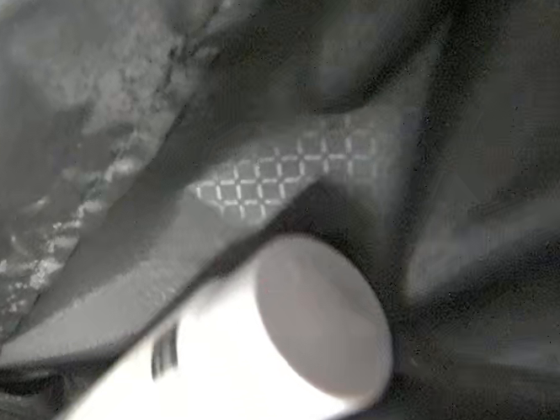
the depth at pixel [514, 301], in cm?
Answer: Roughly 9.7 centimetres
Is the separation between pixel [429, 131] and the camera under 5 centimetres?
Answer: No
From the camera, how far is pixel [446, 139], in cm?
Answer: Roughly 10.3 centimetres
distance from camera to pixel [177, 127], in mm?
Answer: Roughly 110 millimetres
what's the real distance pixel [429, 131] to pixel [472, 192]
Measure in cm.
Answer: Roughly 1.2 centimetres
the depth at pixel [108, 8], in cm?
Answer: Roughly 7.9 centimetres
